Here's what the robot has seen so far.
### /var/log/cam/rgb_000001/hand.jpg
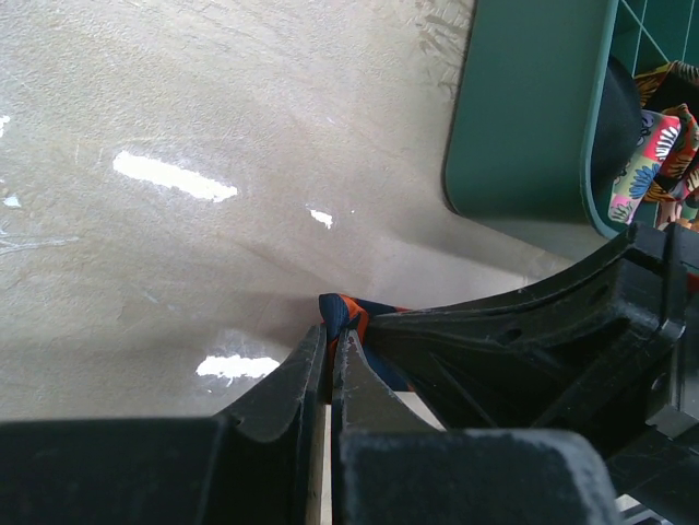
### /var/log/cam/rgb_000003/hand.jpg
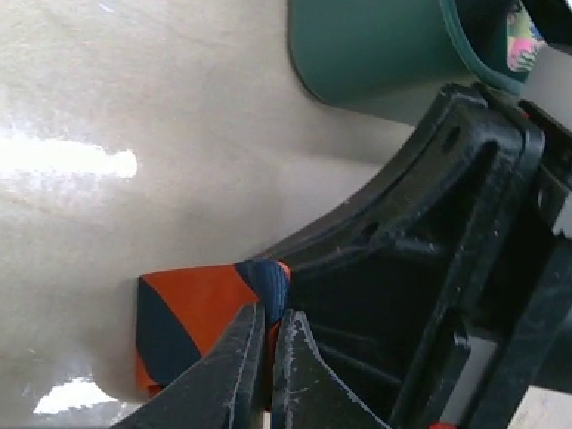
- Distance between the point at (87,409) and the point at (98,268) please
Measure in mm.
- 44 mm
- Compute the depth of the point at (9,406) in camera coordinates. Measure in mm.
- 166 mm
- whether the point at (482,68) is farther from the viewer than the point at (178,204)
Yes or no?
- no
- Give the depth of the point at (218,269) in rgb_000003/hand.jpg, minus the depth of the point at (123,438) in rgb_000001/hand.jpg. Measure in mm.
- 124 mm
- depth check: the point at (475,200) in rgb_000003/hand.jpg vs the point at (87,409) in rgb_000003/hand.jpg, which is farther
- the point at (87,409) in rgb_000003/hand.jpg
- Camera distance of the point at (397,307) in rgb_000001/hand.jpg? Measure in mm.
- 217 mm
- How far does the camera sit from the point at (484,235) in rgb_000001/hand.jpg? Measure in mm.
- 262 mm
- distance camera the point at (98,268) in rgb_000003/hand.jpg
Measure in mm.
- 184 mm
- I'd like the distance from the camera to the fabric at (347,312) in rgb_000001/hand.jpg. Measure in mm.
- 149 mm
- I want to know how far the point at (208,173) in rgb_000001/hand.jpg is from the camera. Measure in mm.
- 161 mm
